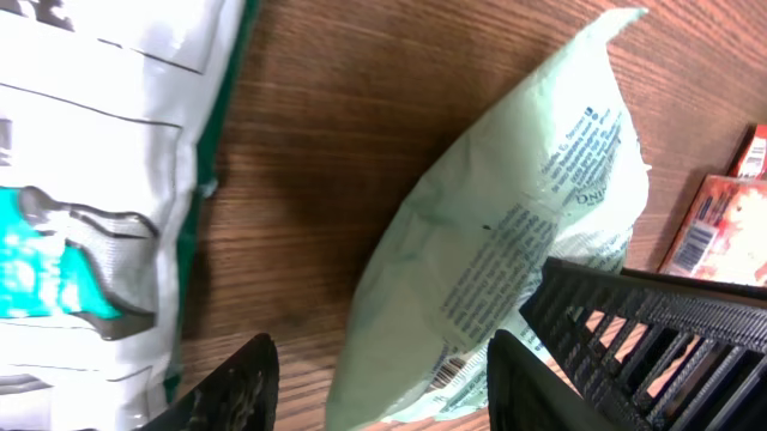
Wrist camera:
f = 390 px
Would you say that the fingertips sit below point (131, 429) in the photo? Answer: No.
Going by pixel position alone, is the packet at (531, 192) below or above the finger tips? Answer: The packet at (531, 192) appears above the finger tips in the camera image.
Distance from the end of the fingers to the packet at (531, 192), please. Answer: Looks like 54 millimeters.
